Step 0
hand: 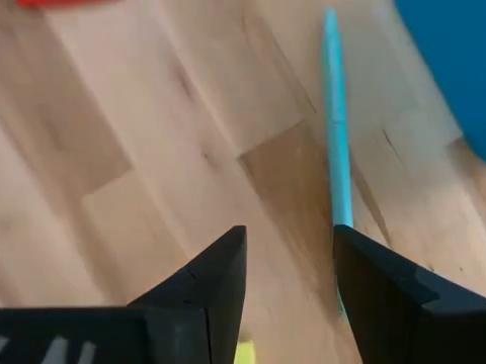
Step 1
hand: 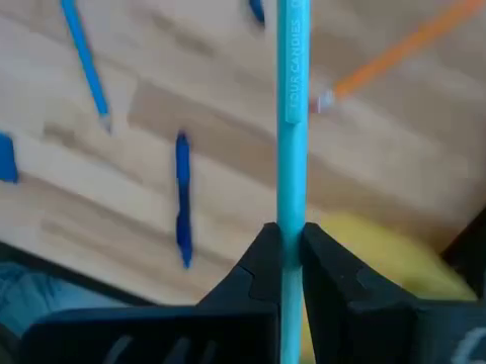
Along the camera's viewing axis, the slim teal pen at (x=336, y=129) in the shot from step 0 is 14 centimetres out.
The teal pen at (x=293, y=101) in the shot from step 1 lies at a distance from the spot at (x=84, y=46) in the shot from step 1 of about 22 centimetres.
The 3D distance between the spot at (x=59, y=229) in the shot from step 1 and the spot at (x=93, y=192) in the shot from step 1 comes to 6 centimetres.
